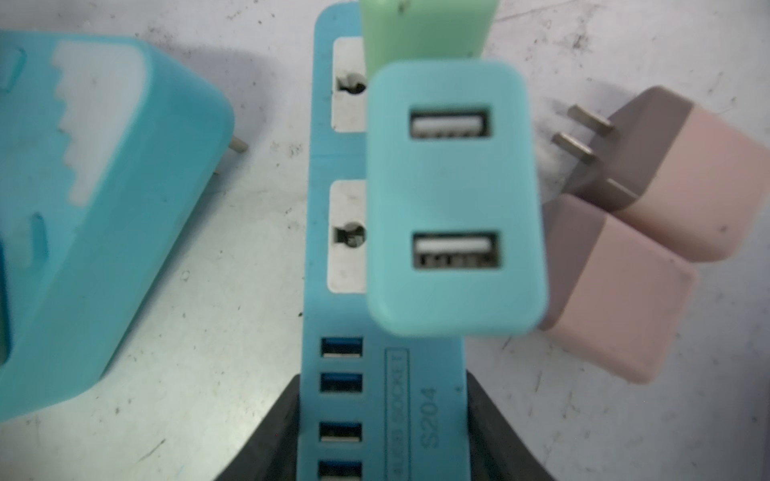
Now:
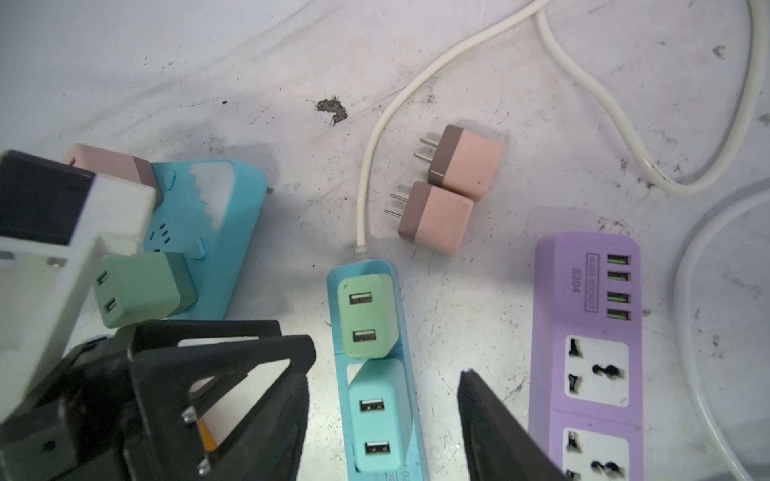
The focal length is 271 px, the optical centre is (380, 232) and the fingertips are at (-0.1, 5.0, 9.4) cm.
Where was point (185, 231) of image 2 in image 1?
[14, 193]
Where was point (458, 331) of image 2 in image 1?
out of view
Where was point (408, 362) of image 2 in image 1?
out of view
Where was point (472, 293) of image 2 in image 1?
[625, 451]
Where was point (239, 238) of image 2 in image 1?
[145, 231]
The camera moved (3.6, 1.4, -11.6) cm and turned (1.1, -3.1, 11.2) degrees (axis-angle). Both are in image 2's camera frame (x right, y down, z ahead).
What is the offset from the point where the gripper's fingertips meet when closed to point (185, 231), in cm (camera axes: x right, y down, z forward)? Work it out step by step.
Match in image 1: (14, 193)
Lens distortion: small
Without the rotation = (14, 193) rotated by (-1.1, 3.1, -11.2) degrees = (53, 266)
Parallax in x = 53 - 185 = -132 px
Pixels from centre = 53 - 380 = -327 px
Depth = (focal length * move right - pixels from centre * move ahead) / parallax = (271 * 3.6 - (-327) * (-11.6)) / (-132) = (975.6 - 3793.2) / (-132) = -2817.6 / (-132) = 21.3 cm
Right of the camera = (x - centre x) * depth / focal length = (185 - 380) * 21.3 / 271 = -15.3 cm
Down from the camera = (y - centre y) * depth / focal length = (231 - 232) * 21.3 / 271 = -0.1 cm
From the fingertips = (right, down, depth) - fingertips = (-15.3, -0.1, 21.3) - (-0.1, 5.0, 9.4) = (-15.2, -5.1, 11.9) cm
Would the fingertips close on that exact spot? no
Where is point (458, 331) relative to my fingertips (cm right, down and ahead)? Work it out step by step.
Match in image 1: out of view, so can't triangulate
Depth by eye ~ 20.5 cm
Right of the camera ~ 5.9 cm
Down from the camera ~ 7.0 cm
From the fingertips = (right, down, depth) - fingertips = (5.9, 7.0, 20.5) - (-0.1, 5.0, 9.4) = (6.0, 2.0, 11.1) cm
Would the fingertips close on that exact spot? no
